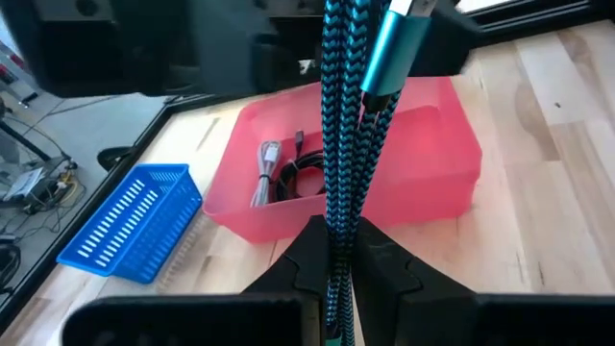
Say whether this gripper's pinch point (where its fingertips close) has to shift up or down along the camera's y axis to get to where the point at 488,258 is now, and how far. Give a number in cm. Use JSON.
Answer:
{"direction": "down", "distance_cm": 4.5}

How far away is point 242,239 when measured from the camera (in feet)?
1.16

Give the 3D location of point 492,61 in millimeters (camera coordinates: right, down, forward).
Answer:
(233, -146, 395)

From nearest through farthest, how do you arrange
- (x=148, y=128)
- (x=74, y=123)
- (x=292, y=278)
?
(x=292, y=278), (x=148, y=128), (x=74, y=123)

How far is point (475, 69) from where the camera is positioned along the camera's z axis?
39.8 cm

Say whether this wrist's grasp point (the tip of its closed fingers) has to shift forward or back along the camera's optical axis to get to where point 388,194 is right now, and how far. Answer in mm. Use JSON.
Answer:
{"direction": "forward", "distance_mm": 143}

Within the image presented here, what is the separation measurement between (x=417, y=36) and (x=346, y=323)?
8.8 cm

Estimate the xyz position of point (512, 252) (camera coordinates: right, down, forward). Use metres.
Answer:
(0.156, 0.059, 0.238)

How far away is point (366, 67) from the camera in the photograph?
0.08 metres

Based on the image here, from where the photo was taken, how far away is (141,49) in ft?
0.36

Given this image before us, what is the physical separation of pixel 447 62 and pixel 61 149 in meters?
4.13

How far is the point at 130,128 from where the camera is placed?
3.05m

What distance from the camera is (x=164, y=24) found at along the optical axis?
0.341ft

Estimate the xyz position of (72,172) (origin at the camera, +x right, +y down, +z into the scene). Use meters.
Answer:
(-2.178, -0.034, 2.824)

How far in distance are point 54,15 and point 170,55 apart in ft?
0.12

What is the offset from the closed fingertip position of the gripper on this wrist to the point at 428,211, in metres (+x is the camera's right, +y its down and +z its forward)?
(0.093, 0.012, 0.162)

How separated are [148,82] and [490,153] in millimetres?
304

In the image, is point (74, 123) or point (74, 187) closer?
point (74, 187)

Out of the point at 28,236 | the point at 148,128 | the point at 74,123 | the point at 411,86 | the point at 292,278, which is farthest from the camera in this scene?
the point at 74,123

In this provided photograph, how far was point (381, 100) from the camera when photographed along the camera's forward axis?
0.08 m

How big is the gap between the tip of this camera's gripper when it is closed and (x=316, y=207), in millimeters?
164

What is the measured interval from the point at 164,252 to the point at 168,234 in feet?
0.07

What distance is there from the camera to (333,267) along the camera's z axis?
9.3 centimetres

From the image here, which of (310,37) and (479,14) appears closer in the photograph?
(310,37)

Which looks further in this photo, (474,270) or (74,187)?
(74,187)

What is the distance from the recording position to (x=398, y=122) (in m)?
0.39
